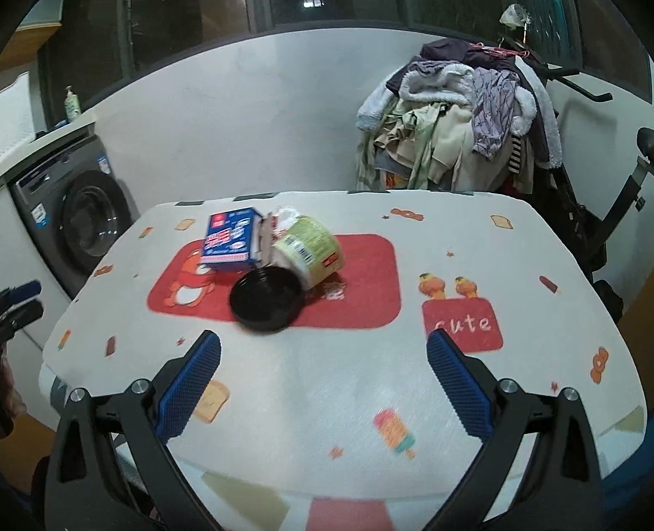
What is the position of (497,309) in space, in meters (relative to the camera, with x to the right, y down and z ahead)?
(0.210, 0.055, 0.264)

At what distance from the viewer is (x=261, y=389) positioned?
23.0 cm

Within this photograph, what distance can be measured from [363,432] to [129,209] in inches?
55.00

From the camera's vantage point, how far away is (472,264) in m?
0.327

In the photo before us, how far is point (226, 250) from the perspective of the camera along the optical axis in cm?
33.2

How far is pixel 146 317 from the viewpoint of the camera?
309 mm

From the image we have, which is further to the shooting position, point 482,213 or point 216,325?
point 482,213

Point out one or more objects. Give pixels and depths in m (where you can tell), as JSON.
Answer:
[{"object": "patterned table cover", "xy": [324, 378], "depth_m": 0.235}, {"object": "black round lid", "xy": [266, 301], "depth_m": 0.307}, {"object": "blue carton", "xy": [230, 240], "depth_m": 0.335}, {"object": "washing machine", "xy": [82, 228]}, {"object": "tipped green-and-white cup", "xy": [310, 253], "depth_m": 0.283}]

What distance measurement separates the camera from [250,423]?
20.3 cm

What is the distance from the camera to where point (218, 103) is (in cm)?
88.8

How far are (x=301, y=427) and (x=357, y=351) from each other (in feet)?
0.317

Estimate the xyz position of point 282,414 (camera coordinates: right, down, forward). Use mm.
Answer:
(-41, 139, 209)

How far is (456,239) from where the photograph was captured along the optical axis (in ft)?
1.222

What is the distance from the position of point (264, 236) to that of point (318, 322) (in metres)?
0.136

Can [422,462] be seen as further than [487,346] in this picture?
No

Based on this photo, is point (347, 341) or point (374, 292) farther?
point (374, 292)

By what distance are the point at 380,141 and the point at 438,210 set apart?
0.579 m

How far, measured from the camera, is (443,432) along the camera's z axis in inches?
6.89
